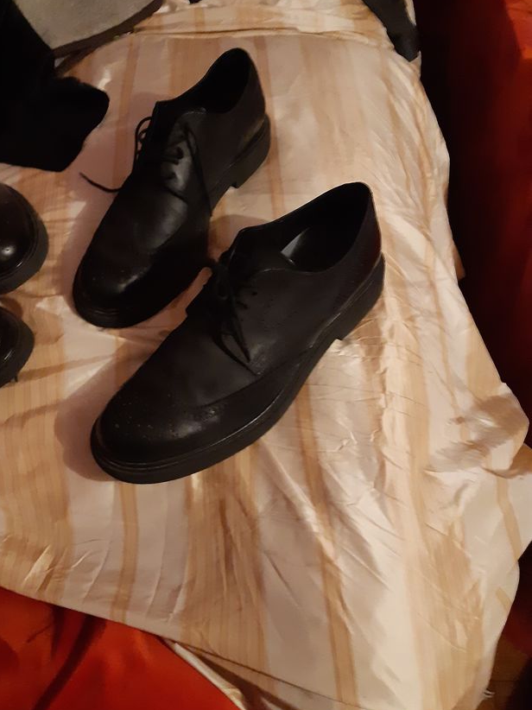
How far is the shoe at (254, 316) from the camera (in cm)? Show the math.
Opposite edges: (371, 190), (125, 483)
True span across the view: about 30.3 cm
Apparent span = sqrt((371 - 125)^2 + (483 - 190)^2) = 383 px
Focal length: about 650 px
Depth = focal length * true span / apparent span = 650 * 30.3 / 383 = 51.4 cm
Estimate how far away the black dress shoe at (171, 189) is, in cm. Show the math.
Opposite edges: (247, 52), (95, 325)
True span across the view: about 30.3 cm
Apparent span = sqrt((247 - 95)^2 + (325 - 52)^2) = 312 px
Depth = focal length * true span / apparent span = 650 * 30.3 / 312 = 63.1 cm
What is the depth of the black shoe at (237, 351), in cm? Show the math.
Opposite edges: (367, 187), (122, 482)
True span across the view: about 30.4 cm
Apparent span = sqrt((367 - 122)^2 + (482 - 187)^2) = 383 px
Depth = focal length * true span / apparent span = 650 * 30.4 / 383 = 51.6 cm
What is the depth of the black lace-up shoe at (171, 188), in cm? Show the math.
Opposite edges: (248, 53), (94, 325)
True span across the view: about 30.2 cm
Apparent span = sqrt((248 - 94)^2 + (325 - 53)^2) = 313 px
Depth = focal length * true span / apparent span = 650 * 30.2 / 313 = 62.7 cm
